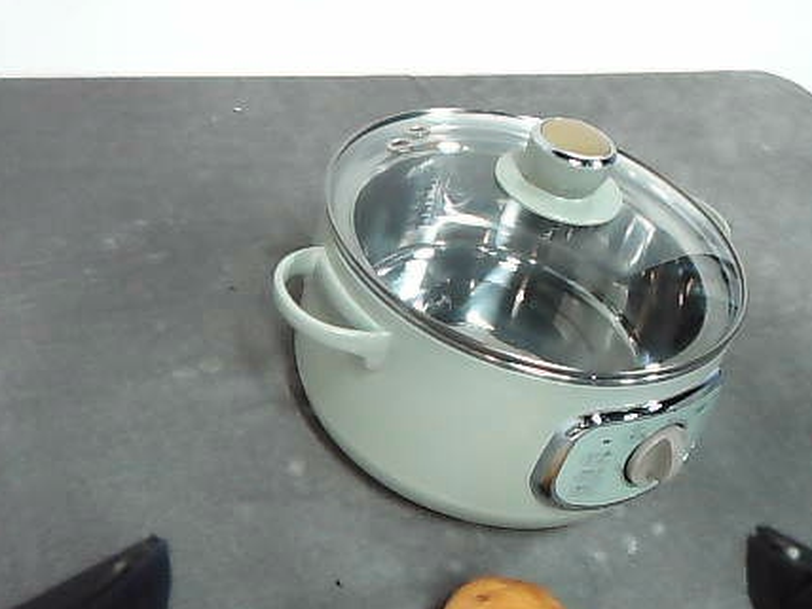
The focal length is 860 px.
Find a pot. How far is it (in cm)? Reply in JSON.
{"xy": [515, 319], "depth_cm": 56.0}
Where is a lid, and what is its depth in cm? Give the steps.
Pixel: (515, 234)
Edge pixels: (330, 219), (740, 271)
Size in pixels = sqrt((740 - 330)^2 + (271 - 219)^2) = 413 px
Physical size ≈ 23.7 cm
Depth = focal length * physical size / size in pixels = 860 * 23.7 / 413 = 49.4 cm
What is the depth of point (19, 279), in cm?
54.0
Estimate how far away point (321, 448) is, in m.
0.50
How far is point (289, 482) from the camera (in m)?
0.48
